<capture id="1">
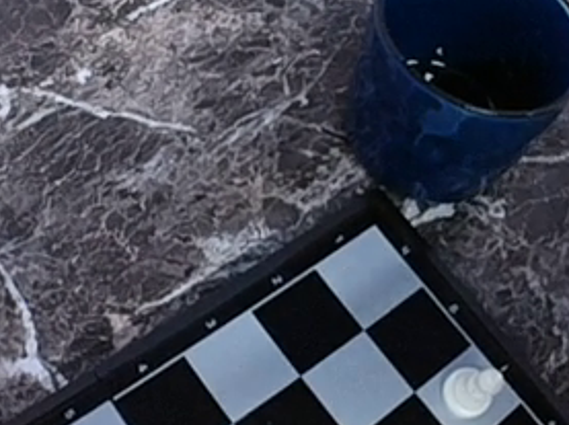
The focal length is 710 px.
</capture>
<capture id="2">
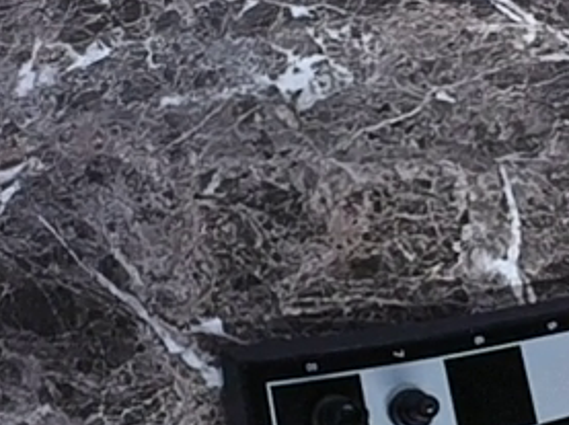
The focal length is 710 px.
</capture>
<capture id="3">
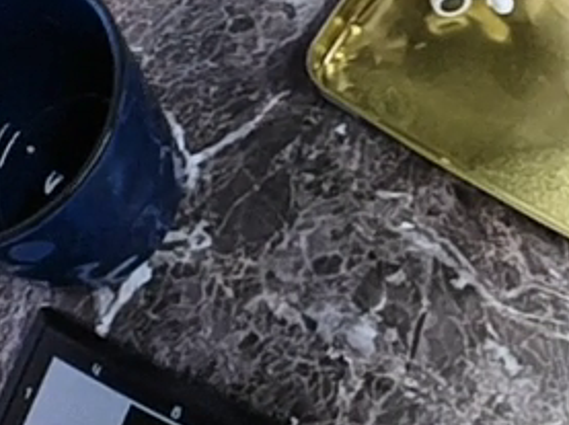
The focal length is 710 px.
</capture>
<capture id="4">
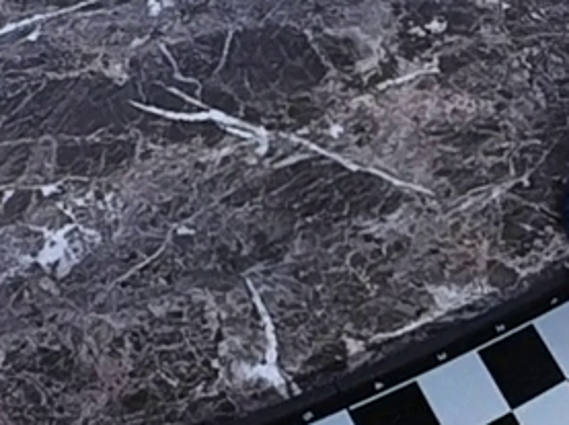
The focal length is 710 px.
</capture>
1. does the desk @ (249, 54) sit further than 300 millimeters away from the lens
yes
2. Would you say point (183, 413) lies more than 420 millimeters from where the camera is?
no
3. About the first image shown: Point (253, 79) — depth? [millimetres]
around 338 millimeters
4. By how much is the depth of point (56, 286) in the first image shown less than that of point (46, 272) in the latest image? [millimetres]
45 millimeters
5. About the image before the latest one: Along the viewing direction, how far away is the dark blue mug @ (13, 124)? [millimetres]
around 256 millimeters
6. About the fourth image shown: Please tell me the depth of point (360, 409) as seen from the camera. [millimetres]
around 289 millimeters
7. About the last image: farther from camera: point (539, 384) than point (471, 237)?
no
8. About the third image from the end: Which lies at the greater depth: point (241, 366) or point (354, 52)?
point (354, 52)
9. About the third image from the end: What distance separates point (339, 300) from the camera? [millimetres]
around 268 millimeters
